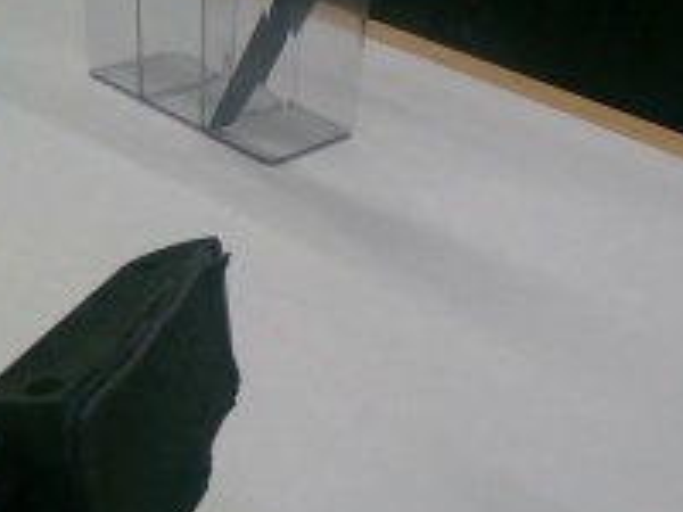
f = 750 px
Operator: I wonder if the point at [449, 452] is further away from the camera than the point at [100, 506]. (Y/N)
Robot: Y
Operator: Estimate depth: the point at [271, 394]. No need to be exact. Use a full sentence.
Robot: The z-distance from the camera to the point at [271, 394] is 21 centimetres.
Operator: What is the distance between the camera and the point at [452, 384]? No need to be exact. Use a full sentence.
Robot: The depth of the point at [452, 384] is 22 centimetres.
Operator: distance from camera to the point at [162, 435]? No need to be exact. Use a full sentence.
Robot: The point at [162, 435] is at a depth of 8 centimetres.
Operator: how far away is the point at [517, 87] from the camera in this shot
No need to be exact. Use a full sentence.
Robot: Measured from the camera, the point at [517, 87] is 52 centimetres away.
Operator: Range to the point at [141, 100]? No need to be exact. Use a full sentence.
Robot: Judging by eye, the point at [141, 100] is 37 centimetres from the camera.
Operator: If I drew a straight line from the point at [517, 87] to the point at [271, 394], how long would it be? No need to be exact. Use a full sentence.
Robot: The Euclidean distance from the point at [517, 87] to the point at [271, 394] measures 38 centimetres.
